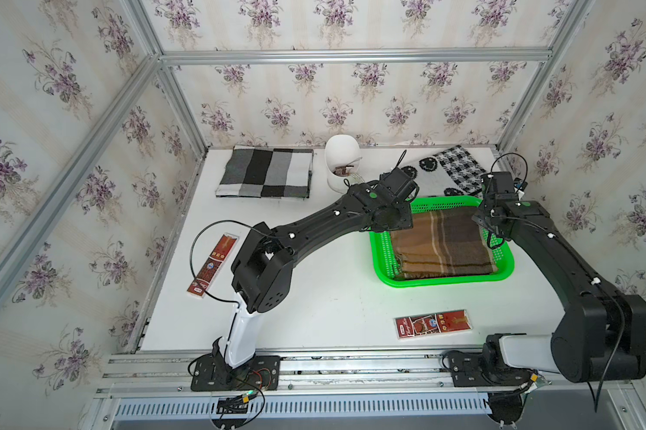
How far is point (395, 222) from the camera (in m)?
0.74
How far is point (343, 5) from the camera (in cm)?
88.7
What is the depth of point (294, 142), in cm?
125.6
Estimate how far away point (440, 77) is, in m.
1.07
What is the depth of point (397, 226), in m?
0.76
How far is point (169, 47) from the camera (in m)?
0.95
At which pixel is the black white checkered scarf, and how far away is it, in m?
(250, 172), 1.122 m
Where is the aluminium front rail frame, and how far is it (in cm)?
(318, 384), 73.7 cm
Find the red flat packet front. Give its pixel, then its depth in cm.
(453, 320), 80.9 cm
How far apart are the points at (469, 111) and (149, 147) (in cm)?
108.5
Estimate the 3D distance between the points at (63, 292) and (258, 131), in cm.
73.8
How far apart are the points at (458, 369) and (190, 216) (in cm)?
89.6
